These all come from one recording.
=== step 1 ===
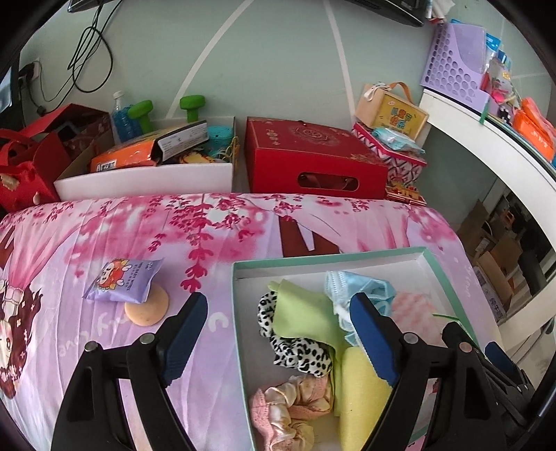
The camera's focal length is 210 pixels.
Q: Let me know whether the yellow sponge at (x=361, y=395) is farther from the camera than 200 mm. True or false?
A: False
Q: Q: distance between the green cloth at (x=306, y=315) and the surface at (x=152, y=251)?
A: Approximately 203 mm
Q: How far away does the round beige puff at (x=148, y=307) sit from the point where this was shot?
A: Approximately 181 mm
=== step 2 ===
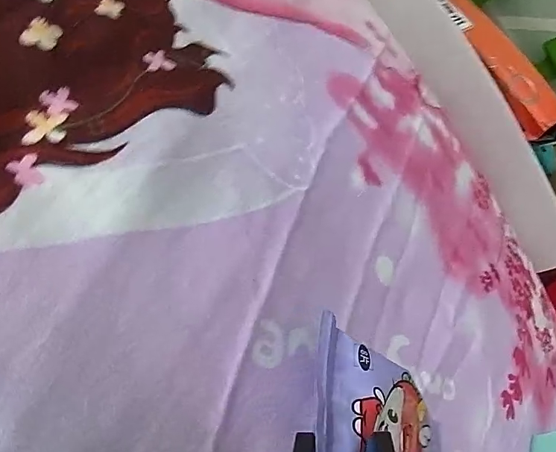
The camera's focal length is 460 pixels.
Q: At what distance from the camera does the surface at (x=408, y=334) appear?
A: Approximately 192 mm
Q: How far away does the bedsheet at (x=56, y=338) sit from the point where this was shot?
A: Approximately 95 mm
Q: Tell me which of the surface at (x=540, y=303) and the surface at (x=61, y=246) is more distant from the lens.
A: The surface at (x=540, y=303)
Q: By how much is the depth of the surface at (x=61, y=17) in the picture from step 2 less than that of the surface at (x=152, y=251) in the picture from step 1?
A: 113 mm
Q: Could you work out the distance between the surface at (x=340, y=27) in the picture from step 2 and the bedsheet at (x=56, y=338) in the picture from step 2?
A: Approximately 227 mm
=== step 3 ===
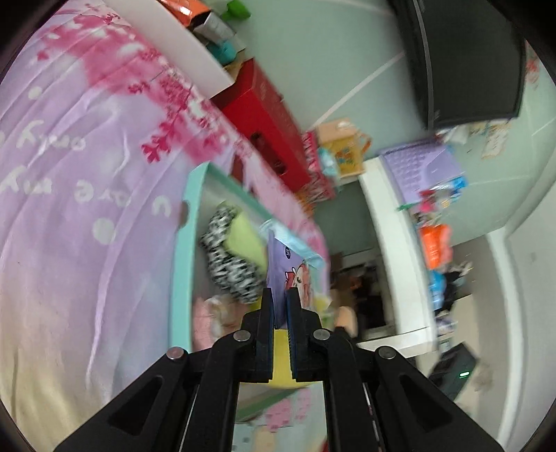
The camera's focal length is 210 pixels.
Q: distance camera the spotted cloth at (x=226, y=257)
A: Approximately 179 mm
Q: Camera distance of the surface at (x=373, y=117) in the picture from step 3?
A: Approximately 646 mm
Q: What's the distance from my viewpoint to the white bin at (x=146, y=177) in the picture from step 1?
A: Approximately 310 mm
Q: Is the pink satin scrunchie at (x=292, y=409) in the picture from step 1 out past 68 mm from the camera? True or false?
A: True
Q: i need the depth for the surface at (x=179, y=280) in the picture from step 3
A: Approximately 147 mm
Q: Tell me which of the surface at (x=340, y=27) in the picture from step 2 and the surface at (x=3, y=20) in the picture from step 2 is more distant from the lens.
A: The surface at (x=340, y=27) in the picture from step 2
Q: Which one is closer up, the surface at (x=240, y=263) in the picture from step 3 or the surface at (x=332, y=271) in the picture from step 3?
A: The surface at (x=240, y=263) in the picture from step 3
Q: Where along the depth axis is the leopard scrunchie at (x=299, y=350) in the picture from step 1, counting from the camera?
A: Approximately 144 mm
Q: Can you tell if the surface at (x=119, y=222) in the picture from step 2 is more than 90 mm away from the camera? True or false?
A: True
